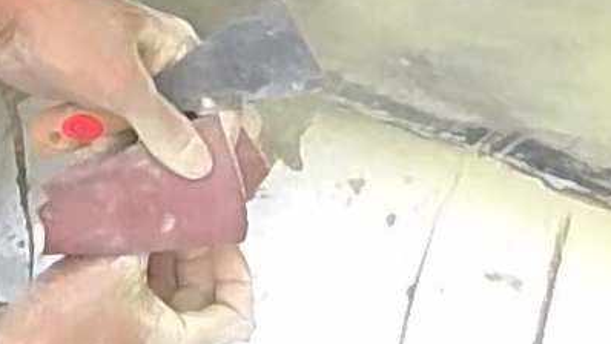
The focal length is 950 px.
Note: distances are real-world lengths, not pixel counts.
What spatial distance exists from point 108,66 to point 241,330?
0.149 metres

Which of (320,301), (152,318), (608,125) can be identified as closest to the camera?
(152,318)

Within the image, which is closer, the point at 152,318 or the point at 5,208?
the point at 152,318

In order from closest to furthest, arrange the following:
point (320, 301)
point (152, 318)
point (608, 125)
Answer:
point (152, 318) → point (608, 125) → point (320, 301)

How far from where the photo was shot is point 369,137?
3.183ft

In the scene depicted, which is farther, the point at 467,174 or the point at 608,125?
the point at 467,174

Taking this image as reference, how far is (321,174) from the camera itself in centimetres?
95.4

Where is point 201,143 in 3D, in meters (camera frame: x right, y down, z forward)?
(-0.049, -0.013, 0.451)

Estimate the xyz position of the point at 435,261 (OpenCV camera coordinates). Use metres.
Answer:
(0.123, 0.085, 0.959)

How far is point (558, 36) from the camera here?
27.97 inches

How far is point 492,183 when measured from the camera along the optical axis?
982 mm

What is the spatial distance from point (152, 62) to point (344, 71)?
45.7 centimetres

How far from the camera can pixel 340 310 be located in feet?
3.083

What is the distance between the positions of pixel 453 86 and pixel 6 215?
42.6cm

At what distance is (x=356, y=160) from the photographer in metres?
0.961

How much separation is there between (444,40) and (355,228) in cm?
24.6

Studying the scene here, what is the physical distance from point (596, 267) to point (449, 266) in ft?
0.491

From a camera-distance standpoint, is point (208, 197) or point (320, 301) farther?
point (320, 301)

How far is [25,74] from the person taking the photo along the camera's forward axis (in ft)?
1.429

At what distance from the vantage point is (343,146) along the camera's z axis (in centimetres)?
96.2

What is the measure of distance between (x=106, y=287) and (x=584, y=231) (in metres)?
0.678

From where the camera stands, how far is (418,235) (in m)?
0.961

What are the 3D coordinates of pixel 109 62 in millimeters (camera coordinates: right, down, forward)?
(-87, -49, 416)
